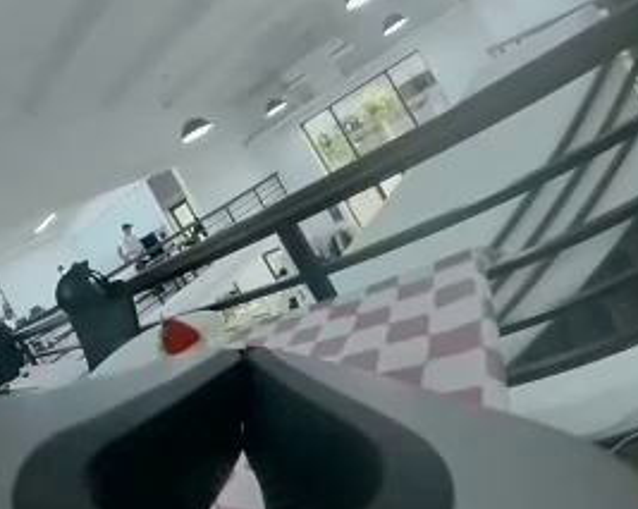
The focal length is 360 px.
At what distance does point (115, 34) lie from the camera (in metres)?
3.48

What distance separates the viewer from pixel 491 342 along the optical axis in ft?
1.90

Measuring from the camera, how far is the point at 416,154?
87.5 centimetres

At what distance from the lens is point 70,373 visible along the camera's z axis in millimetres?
1523

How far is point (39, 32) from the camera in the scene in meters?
2.64

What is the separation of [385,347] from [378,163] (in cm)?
45.9

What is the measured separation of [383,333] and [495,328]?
0.21 m

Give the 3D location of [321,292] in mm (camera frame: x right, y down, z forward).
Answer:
(9, 121, 1163)

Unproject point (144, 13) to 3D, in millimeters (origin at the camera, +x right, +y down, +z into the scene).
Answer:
(-2068, -2915, 3428)

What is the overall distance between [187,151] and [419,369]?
6434 millimetres

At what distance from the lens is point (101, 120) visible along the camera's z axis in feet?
15.52

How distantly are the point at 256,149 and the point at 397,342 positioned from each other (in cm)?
643.9

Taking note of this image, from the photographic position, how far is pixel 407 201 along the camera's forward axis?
2627 mm

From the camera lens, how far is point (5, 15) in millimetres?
2149

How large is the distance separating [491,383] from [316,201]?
660 mm

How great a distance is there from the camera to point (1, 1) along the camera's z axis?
6.471ft

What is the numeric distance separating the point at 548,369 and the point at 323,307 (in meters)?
0.77

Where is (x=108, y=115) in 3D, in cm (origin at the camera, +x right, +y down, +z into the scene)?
(-331.3, -213.4, 481.0)
